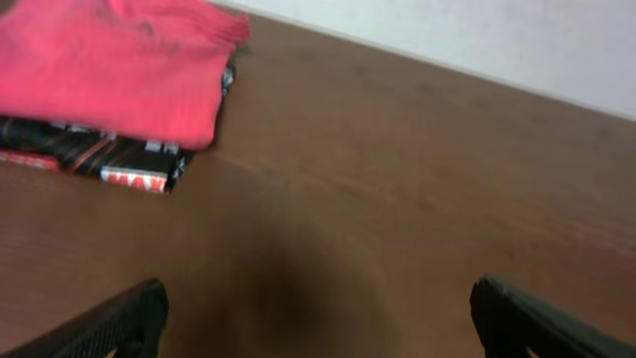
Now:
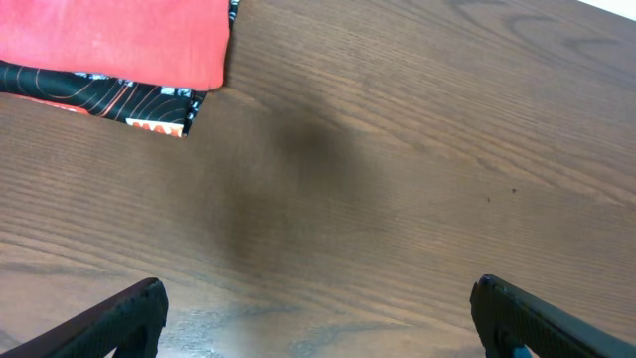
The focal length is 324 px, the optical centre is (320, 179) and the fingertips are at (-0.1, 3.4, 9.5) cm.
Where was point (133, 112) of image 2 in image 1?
[110, 164]
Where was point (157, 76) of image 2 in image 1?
[143, 127]
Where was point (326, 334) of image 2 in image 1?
out of view
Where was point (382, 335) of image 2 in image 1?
out of view
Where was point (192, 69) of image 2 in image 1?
[182, 122]
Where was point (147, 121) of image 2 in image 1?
[126, 171]
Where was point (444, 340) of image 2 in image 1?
out of view
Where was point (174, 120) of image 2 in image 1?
[157, 171]
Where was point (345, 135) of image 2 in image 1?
[343, 194]
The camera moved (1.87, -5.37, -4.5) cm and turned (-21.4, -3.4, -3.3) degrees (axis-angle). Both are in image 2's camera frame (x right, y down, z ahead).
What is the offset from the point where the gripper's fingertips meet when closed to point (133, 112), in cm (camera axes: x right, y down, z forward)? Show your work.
Match in image 1: (110, 164)
Lens distortion: small
With the camera's turn undone = (110, 164) rotated by (21.4, 3.4, 3.3) degrees = (122, 25)
Shift in y = 25 - 112 = -87 px
Pixels from centre = 25 - 179 = -154 px
Depth = (focal length * move down - pixels from centre * move ahead) / shift = (324 * (-5.37) - (-154) * (-4.5)) / (-87) = (-1739.88 - 693) / (-87) = -2432.88 / (-87) = 28.0 cm
Right of the camera ≈ -16.4 cm
Down from the camera ≈ -5.8 cm
From the fingertips = (right, down, depth) - fingertips = (-16.4, -5.8, 28.0) - (-0.1, 3.4, 9.5) = (-16.3, -9.2, 18.5) cm
Between the fingers? no
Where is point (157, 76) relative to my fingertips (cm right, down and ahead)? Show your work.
Match in image 1: (143, 127)
Lens distortion: small
With the camera's turn undone = (143, 127) rotated by (21.4, 3.4, 3.3) degrees = (151, -19)
Shift in y = -19 - 76 = -95 px
Pixels from centre = -19 - 179 = -198 px
Depth = (focal length * move down - pixels from centre * move ahead) / shift = (324 * (-5.37) - (-198) * (-4.5)) / (-95) = (-1739.88 - 891) / (-95) = -2630.88 / (-95) = 27.7 cm
Right of the camera ≈ -14.1 cm
Down from the camera ≈ -8.9 cm
From the fingertips = (right, down, depth) - fingertips = (-14.1, -8.9, 27.7) - (-0.1, 3.4, 9.5) = (-14.0, -12.3, 18.2) cm
Between the fingers? no
